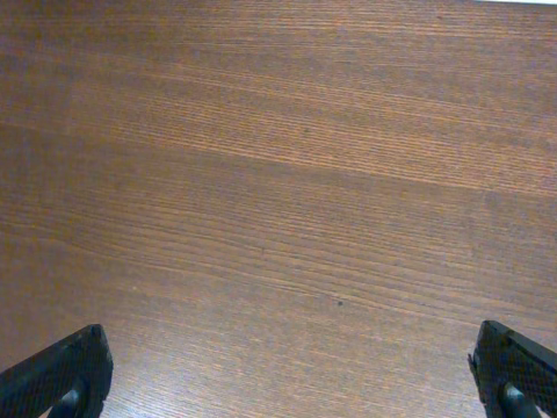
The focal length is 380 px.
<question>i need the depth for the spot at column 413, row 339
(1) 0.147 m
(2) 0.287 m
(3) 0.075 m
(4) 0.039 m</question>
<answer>(2)</answer>
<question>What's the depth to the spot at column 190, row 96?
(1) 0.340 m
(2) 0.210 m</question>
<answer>(1)</answer>
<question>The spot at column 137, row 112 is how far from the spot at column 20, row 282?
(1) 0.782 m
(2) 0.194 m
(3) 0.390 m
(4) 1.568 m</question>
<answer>(2)</answer>
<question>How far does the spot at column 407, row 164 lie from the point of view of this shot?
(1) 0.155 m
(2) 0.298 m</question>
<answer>(2)</answer>
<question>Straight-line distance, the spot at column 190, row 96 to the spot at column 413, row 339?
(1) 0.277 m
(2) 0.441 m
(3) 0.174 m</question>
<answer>(1)</answer>
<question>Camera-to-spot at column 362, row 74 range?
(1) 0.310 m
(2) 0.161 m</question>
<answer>(1)</answer>
